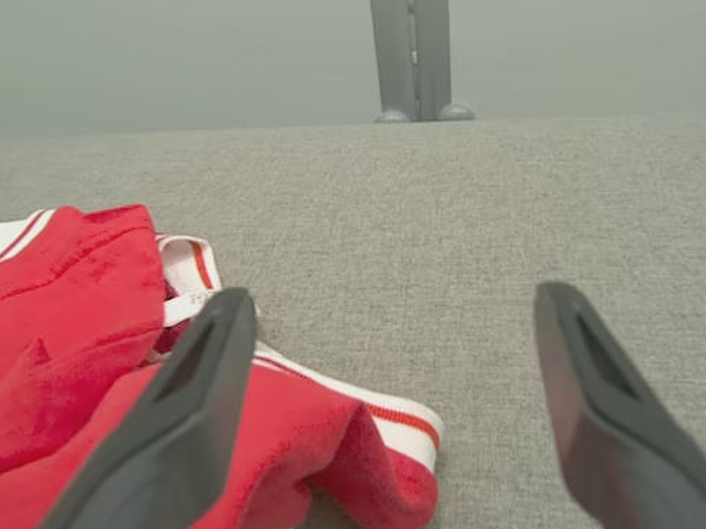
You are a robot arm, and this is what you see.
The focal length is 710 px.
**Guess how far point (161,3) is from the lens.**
69.3 cm or so.

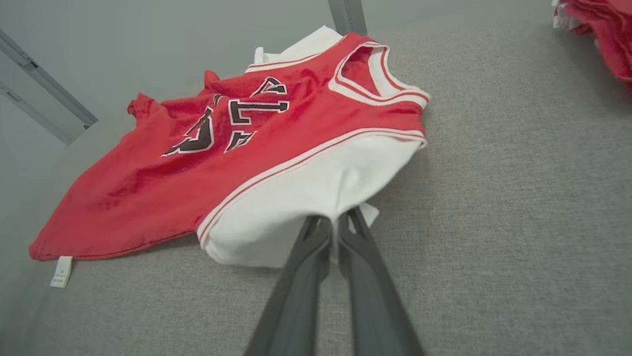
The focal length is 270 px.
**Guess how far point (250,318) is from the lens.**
17.6 cm or so.

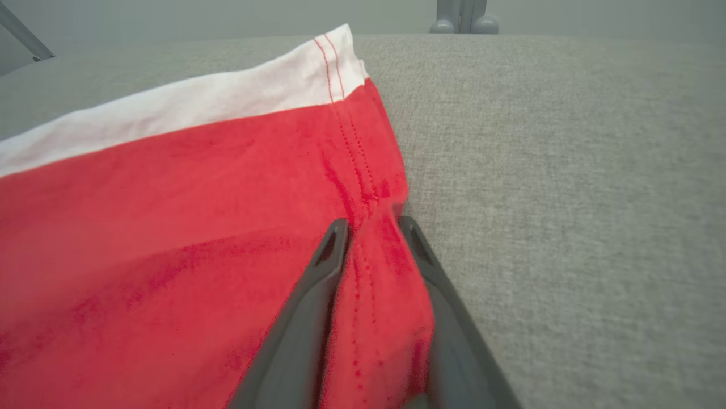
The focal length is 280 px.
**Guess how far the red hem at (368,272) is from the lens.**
7.6 cm or so.

